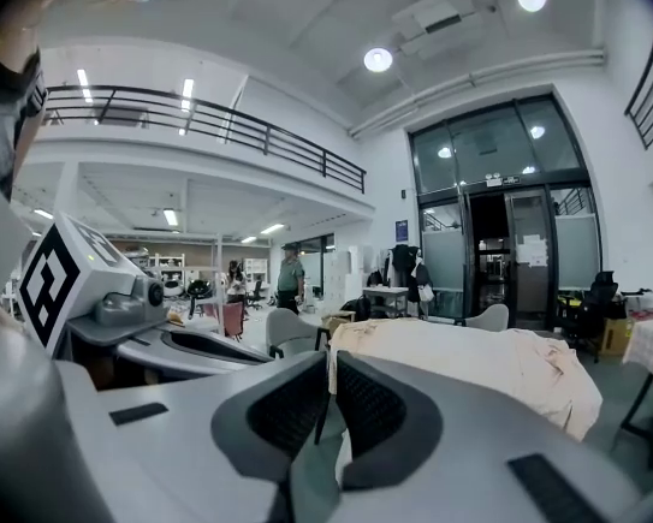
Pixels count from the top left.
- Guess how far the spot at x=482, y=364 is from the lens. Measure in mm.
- About 521mm.
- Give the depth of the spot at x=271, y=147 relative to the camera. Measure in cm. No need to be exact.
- About 281cm.
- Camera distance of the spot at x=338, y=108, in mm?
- About 3754mm.
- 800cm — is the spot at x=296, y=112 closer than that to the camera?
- Yes.
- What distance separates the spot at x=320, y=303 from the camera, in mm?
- About 5143mm.
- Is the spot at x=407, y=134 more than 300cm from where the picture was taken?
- Yes.
